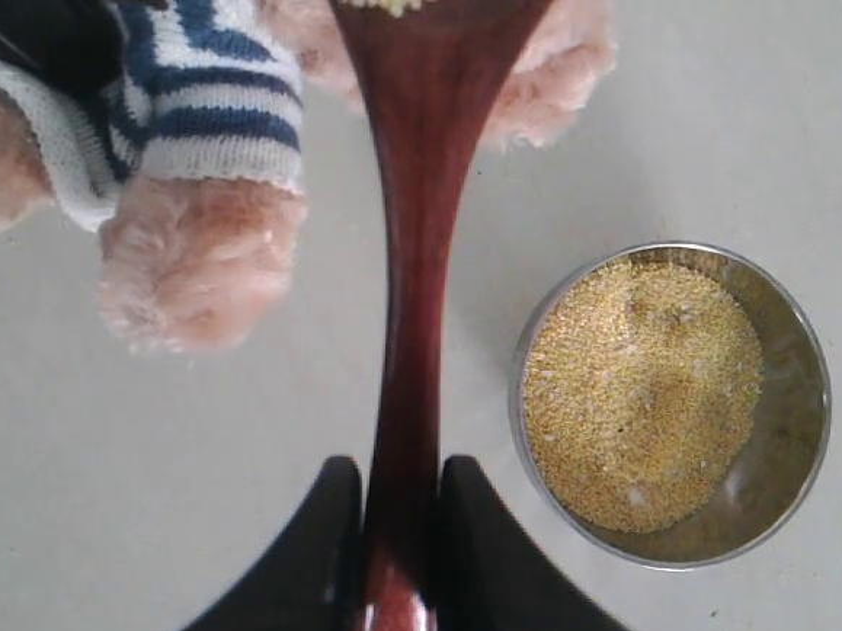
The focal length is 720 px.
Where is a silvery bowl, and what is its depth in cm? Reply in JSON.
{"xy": [799, 465], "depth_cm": 31.4}
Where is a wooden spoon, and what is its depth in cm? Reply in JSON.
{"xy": [413, 262], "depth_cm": 11.1}
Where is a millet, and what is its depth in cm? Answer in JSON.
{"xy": [646, 384], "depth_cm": 33.2}
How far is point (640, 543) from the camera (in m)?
0.32
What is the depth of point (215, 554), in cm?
34.1
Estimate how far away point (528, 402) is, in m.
0.31
